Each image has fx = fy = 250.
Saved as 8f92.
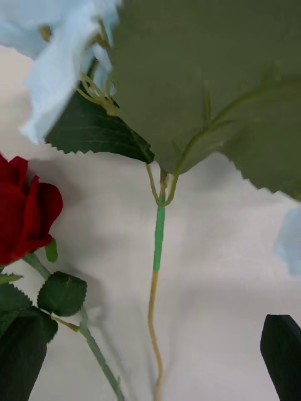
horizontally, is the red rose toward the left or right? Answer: left
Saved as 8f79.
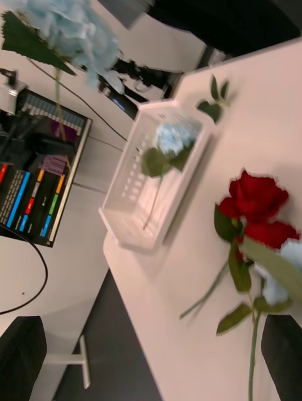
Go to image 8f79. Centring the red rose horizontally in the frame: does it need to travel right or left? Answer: left
